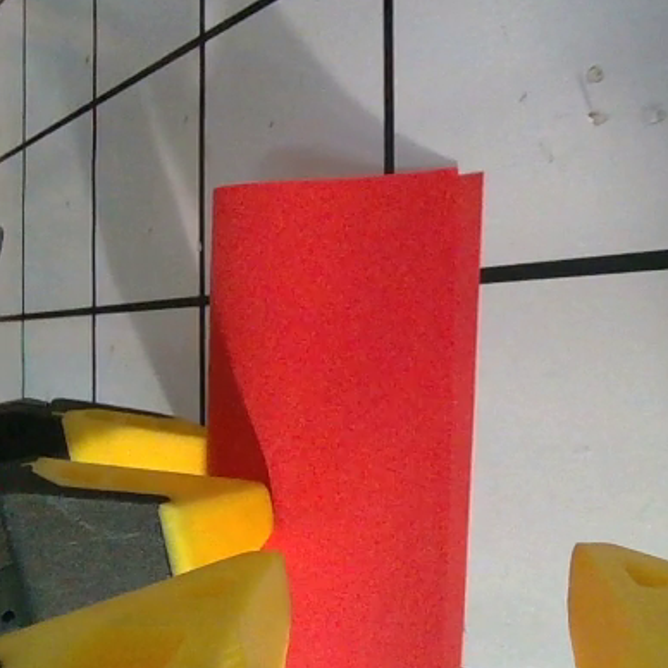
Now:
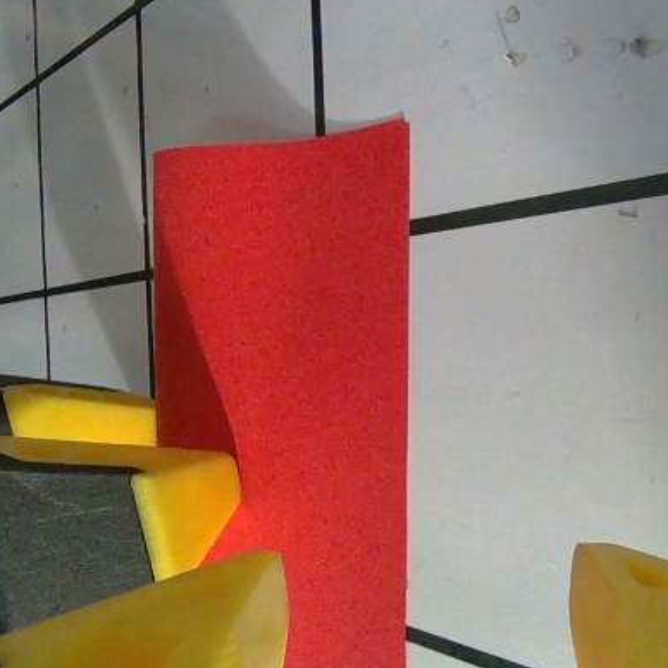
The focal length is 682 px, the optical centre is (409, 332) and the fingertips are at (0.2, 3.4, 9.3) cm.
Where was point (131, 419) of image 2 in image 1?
[183, 447]
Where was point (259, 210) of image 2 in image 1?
[318, 249]
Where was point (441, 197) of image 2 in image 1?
[514, 247]
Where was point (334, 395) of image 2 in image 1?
[384, 433]
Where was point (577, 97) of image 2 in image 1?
[660, 160]
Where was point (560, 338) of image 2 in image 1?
[634, 396]
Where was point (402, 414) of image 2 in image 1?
[456, 455]
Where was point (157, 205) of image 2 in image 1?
[214, 235]
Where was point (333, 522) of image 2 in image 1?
[374, 557]
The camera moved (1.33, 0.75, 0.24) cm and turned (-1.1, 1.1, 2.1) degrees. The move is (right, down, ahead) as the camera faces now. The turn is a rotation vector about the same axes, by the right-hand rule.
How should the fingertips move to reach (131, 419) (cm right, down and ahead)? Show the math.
Match in image 1: (183, 447)
Lens distortion: small
With the camera's turn undone = (183, 447) rotated by (1.1, -1.1, -2.1) degrees = (173, 443)
Disparity in x = 173 - 131 = 42 px
Pixels from centre = 173 - 409 = -236 px
Depth = (focal length * move right - pixels from centre * move ahead) / disparity = (682 * 1.33 - (-236) * 0.24) / 42 = (907.06 - (-56.64)) / 42 = 963.7 / 42 = 22.9 cm
Right of the camera = (x - centre x) * depth / focal length = (131 - 409) * 22.9 / 682 = -9.3 cm
Down from the camera = (y - centre y) * depth / focal length = (419 - 332) * 22.9 / 682 = 2.9 cm
From the fingertips = (right, down, depth) - fingertips = (-9.3, 2.9, 22.9) - (0.2, 3.4, 9.3) = (-9.5, -0.5, 13.6) cm
Would closing now pinch that exact spot? no
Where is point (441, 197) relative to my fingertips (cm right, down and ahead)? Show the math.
Match in image 1: (514, 247)
Lens distortion: small
With the camera's turn undone = (514, 247) rotated by (1.1, -1.1, -2.1) degrees = (497, 230)
Disparity in x = 497 - 441 = 56 px
Pixels from centre = 497 - 409 = 88 px
Depth = (focal length * move right - pixels from centre * move ahead) / disparity = (682 * 1.33 - 88 * 0.24) / 56 = (907.06 - 21.12) / 56 = 885.94 / 56 = 15.8 cm
Right of the camera = (x - centre x) * depth / focal length = (441 - 409) * 15.8 / 682 = 0.7 cm
Down from the camera = (y - centre y) * depth / focal length = (197 - 332) * 15.8 / 682 = -3.1 cm
From the fingertips = (right, down, depth) - fingertips = (0.7, -3.1, 15.8) - (0.2, 3.4, 9.3) = (0.5, -6.5, 6.5) cm
Would closing now pinch that exact spot? no
